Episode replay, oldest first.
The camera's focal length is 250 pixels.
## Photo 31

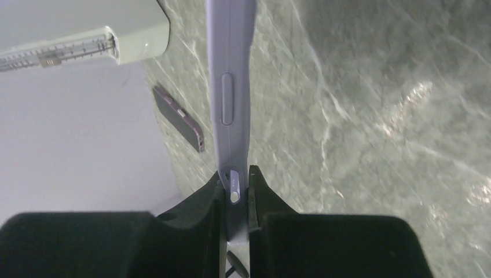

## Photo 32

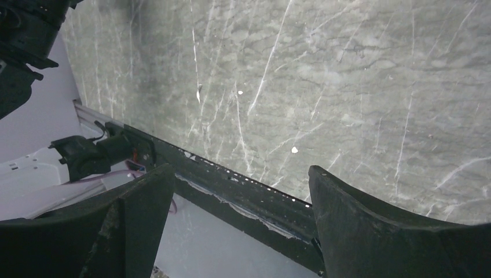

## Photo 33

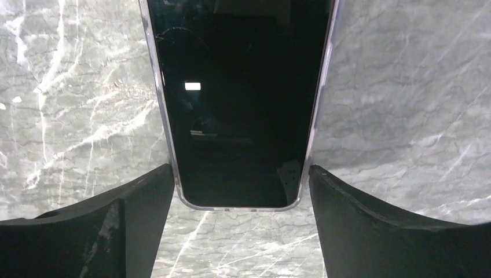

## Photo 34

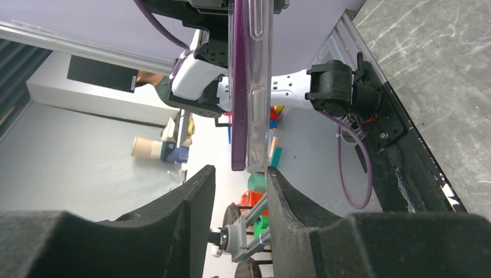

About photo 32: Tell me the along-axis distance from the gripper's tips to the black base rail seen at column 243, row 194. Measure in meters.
0.115 metres
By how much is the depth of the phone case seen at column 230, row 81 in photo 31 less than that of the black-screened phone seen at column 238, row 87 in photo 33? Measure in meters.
0.041 metres
